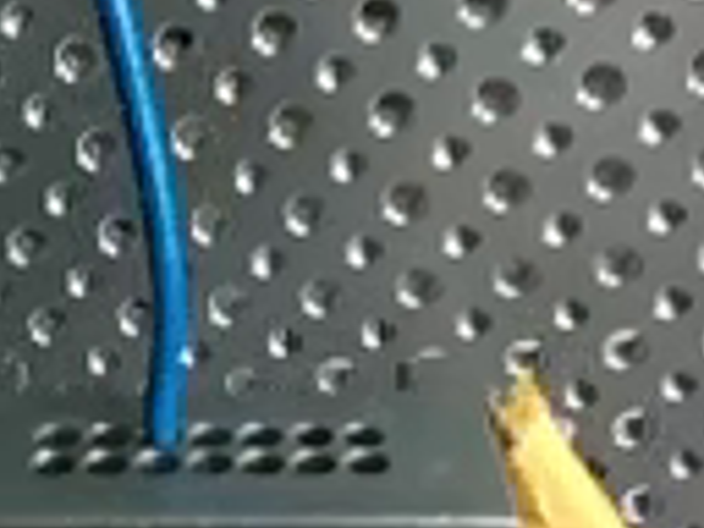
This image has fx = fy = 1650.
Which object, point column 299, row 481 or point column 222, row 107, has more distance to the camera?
point column 222, row 107
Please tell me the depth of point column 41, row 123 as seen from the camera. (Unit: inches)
13 inches
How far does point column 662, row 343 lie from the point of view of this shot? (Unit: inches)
14 inches
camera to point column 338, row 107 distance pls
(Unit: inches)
13 inches
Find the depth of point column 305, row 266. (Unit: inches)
14 inches
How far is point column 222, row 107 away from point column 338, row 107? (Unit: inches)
1 inch
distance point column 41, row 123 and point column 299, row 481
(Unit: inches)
9 inches
